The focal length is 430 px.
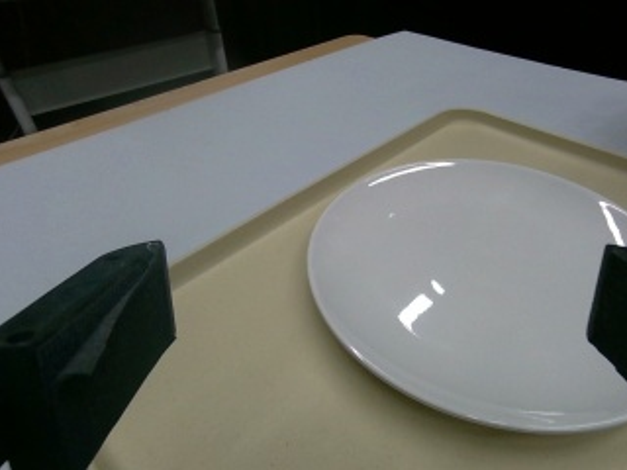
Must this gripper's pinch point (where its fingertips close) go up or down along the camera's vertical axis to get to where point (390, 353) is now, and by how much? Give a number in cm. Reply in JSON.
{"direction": "down", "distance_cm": 5.0}

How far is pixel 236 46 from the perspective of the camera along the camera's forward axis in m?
1.794

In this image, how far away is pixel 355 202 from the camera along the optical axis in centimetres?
28.8

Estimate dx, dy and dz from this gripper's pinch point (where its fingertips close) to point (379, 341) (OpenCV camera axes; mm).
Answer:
(17, 46, 98)

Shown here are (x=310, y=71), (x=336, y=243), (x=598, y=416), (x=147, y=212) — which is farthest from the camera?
(x=310, y=71)

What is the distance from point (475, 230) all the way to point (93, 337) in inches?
10.00

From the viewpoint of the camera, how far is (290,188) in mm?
326

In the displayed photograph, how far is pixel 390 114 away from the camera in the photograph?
1.378 feet

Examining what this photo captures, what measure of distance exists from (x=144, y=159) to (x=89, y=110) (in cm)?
146.9

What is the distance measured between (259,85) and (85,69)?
135.0 centimetres

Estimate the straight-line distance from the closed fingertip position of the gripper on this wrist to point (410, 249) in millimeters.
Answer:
159

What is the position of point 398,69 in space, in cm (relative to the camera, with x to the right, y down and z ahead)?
(10.5, -20.3, 51.6)

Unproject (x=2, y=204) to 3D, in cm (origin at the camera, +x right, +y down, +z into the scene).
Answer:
(-22.9, -2.2, 32.5)

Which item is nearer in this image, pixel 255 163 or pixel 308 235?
pixel 308 235

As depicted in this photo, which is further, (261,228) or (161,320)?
(261,228)

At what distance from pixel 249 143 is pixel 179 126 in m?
0.083

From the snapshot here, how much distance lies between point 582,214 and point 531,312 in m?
0.094

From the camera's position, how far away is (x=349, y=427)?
0.181 metres

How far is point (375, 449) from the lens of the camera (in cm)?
17.4

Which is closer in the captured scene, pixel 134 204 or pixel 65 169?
pixel 134 204

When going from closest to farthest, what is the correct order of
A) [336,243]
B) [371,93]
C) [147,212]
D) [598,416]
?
[598,416] → [336,243] → [147,212] → [371,93]

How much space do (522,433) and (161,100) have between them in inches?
19.66

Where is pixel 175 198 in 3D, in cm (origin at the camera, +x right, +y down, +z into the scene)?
(-10.2, -2.7, 32.2)

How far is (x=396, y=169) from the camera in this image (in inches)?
12.17

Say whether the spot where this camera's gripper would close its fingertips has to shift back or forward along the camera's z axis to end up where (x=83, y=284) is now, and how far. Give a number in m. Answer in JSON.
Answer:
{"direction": "back", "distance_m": 0.042}

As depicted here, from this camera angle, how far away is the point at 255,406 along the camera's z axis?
0.191 meters

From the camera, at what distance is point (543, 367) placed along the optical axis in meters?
0.196
